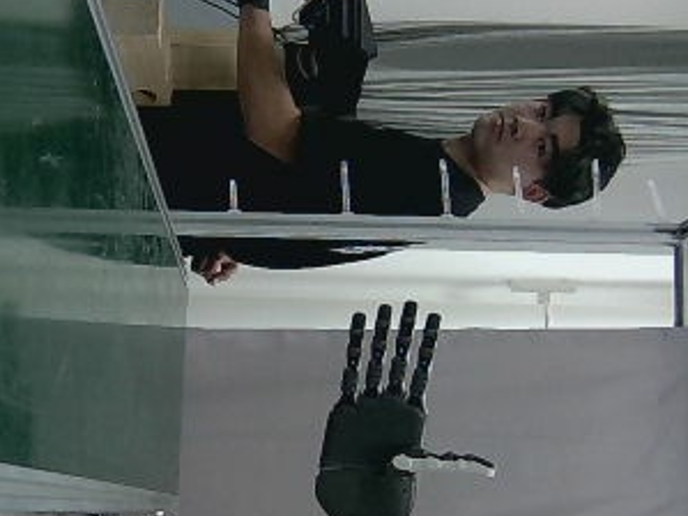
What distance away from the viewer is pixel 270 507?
155.2cm

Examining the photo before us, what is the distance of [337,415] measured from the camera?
121.1 centimetres

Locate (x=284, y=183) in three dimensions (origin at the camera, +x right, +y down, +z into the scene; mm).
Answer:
(-110, -135, 1946)

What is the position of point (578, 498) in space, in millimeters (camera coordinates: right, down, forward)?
(337, 349, 1560)

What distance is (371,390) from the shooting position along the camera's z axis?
47.66 inches

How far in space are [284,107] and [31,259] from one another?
153.0 centimetres

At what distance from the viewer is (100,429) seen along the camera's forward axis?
0.659 metres

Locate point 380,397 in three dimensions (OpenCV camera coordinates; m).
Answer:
(0.041, 0.157, 1.200)

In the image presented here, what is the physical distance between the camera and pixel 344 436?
120.0 cm

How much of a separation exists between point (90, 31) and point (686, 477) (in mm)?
1251

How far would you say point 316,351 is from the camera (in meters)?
1.615

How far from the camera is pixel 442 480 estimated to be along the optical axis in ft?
5.130

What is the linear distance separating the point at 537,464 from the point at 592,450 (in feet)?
0.268

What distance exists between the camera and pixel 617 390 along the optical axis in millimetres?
1601

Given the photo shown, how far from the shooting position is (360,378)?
4.935 feet
